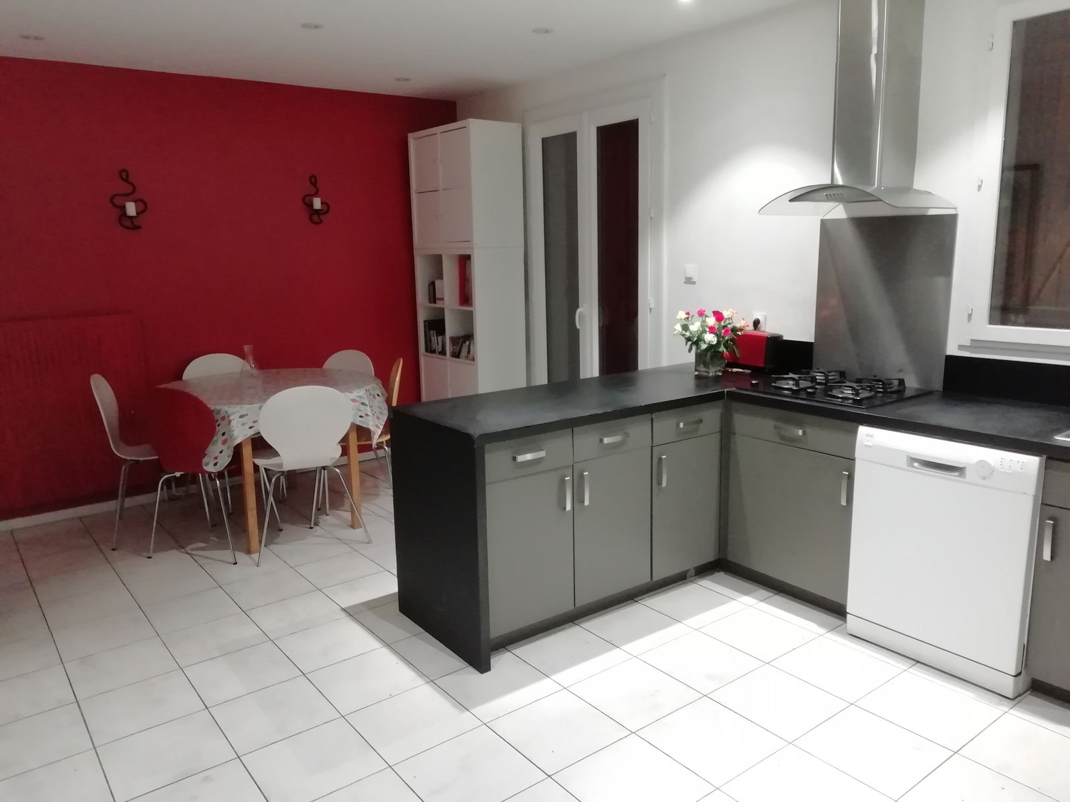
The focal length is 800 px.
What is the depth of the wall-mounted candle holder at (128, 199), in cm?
460.2
